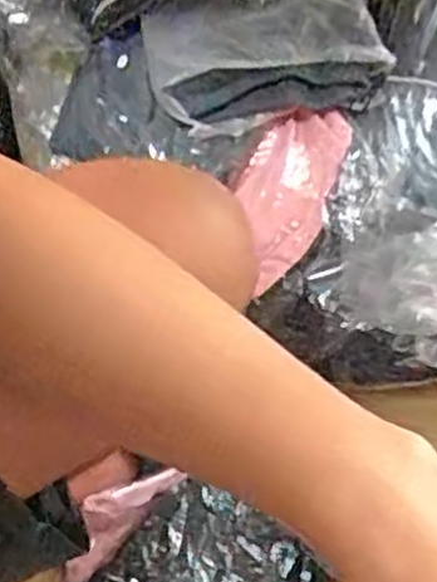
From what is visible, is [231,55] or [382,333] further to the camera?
[382,333]

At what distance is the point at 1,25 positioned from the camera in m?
0.755

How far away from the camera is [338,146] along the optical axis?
756 millimetres

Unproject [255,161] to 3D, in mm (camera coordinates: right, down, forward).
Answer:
(32, -116, 778)

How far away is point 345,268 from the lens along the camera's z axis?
2.593ft

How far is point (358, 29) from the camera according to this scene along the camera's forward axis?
2.511 feet

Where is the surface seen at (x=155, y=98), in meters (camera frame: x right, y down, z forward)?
(-0.057, -0.171, 0.763)

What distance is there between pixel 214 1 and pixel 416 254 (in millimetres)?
280

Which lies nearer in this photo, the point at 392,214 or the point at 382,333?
the point at 392,214

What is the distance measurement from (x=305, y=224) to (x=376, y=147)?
3.41 inches

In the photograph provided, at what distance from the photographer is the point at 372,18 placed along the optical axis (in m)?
0.767

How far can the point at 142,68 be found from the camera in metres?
0.790

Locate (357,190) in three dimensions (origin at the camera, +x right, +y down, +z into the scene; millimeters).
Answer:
(115, -84, 739)

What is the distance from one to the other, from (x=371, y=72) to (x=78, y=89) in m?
0.288

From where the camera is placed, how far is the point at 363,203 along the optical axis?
0.731 meters

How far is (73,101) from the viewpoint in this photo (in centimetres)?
86.2

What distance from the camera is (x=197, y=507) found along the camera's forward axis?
788 millimetres

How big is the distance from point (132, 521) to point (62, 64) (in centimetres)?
45.4

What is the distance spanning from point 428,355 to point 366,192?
0.182 meters

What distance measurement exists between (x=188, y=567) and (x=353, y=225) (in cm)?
33.6
